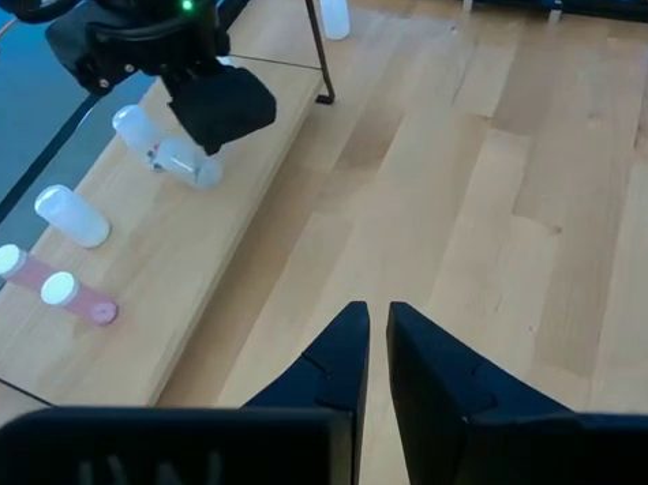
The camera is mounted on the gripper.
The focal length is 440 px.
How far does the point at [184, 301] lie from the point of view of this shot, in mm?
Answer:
386 mm
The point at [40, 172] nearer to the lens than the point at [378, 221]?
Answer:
no
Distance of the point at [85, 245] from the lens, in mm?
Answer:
424 mm
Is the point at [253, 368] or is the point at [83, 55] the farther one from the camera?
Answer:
the point at [253, 368]
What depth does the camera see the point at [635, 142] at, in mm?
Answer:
435 mm
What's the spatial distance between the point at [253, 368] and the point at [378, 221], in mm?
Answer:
184 mm
